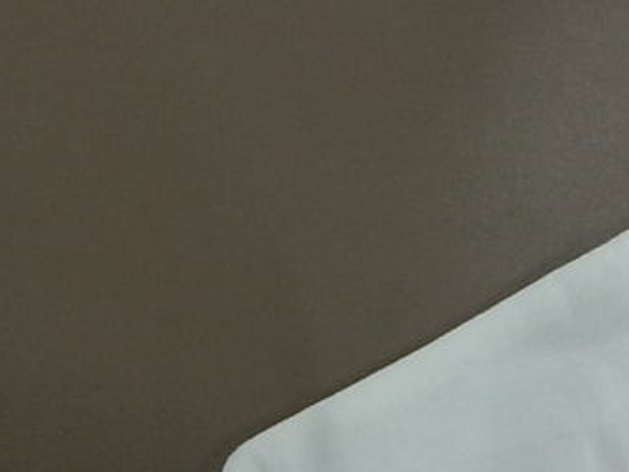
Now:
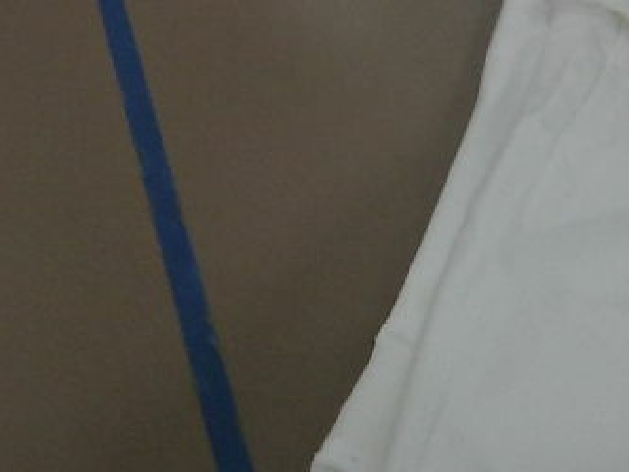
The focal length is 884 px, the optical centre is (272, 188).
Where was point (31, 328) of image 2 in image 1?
out of view
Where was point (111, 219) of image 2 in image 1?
out of view
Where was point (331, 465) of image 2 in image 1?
out of view
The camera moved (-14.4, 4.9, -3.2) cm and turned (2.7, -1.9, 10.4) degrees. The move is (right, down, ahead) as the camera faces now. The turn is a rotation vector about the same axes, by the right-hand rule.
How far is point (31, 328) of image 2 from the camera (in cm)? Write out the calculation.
Match in image 1: out of view, so can't triangulate
Depth by eye ≈ 28.3 cm
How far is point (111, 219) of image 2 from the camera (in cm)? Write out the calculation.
Match in image 1: out of view, so can't triangulate
Depth by eye ≈ 29.7 cm
